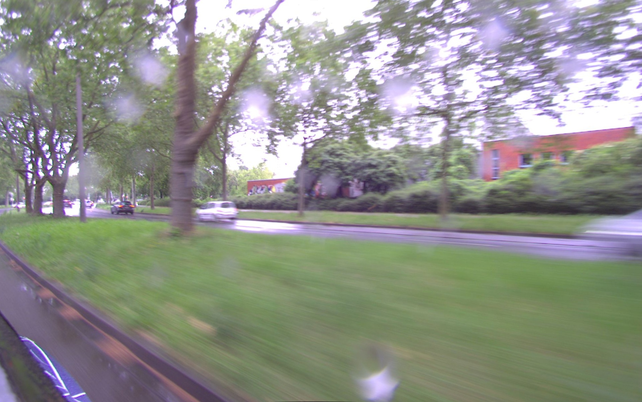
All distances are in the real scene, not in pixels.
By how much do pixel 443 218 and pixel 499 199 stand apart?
250 inches

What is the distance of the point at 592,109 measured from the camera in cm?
1602

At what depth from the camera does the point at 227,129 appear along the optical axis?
30.8m

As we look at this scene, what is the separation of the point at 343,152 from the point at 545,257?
28097 mm

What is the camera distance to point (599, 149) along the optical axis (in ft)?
69.7

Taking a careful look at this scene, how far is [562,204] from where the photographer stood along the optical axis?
18791 mm

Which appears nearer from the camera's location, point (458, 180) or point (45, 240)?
point (45, 240)

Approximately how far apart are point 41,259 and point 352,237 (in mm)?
6903

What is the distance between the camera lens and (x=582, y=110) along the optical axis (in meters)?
16.6

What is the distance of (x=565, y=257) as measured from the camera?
17.1 feet

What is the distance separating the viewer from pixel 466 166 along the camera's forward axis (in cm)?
2800

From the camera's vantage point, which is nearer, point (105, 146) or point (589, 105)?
point (589, 105)

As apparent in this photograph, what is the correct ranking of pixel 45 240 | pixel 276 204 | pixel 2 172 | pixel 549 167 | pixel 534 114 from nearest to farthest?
pixel 45 240
pixel 534 114
pixel 549 167
pixel 276 204
pixel 2 172

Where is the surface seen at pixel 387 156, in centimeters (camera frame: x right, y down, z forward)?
(650, -385, 3030)

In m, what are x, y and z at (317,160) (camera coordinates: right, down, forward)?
(0.14, -3.75, 32.77)

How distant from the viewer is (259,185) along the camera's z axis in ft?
165

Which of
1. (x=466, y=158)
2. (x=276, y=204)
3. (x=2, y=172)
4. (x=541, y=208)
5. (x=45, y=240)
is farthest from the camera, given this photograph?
(x=2, y=172)

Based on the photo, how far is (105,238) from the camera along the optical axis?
27.0ft

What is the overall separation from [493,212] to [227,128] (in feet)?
75.8

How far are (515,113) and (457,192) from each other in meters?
7.46

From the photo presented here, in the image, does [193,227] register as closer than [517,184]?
Yes

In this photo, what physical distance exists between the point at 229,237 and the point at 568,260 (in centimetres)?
654

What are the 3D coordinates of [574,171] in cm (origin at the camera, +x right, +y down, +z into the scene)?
(1681, -179, 2171)
